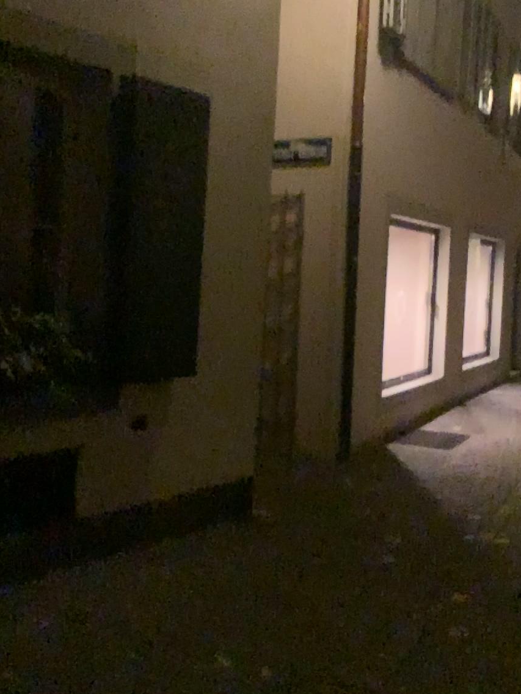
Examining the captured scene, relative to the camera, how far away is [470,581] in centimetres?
488

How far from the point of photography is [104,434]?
4.96m

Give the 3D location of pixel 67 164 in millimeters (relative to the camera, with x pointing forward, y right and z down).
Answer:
(4769, -943, -892)

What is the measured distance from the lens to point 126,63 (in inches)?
191

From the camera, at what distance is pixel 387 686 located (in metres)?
3.78

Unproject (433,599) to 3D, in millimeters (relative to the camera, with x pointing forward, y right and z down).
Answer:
(4652, 810, 1177)

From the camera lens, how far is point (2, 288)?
424 centimetres

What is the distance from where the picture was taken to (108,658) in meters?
3.81

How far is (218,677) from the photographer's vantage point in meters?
3.77

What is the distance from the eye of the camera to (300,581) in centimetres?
480

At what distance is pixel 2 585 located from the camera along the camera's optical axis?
4.42 m
